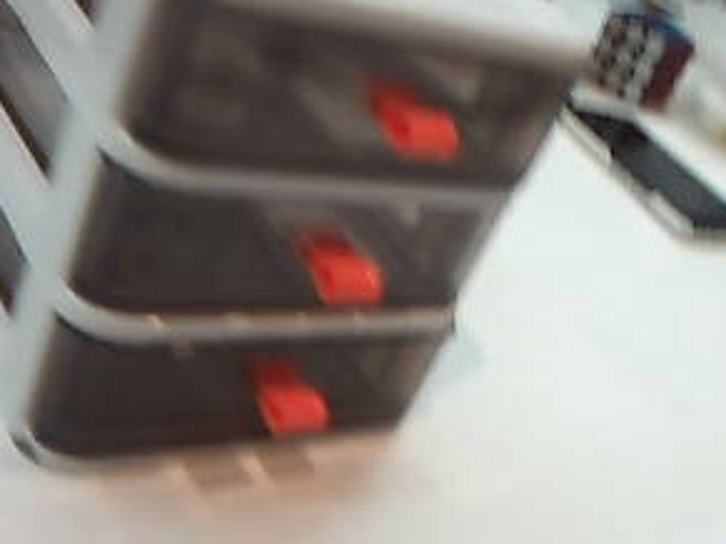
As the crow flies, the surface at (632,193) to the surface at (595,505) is 32.9cm.
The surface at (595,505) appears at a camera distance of 40.3cm.
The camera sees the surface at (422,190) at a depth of 32.7cm.
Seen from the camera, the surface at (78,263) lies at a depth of 30.2cm.
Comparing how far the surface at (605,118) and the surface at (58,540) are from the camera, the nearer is the surface at (58,540).
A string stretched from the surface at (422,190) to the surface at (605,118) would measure 48.4cm.
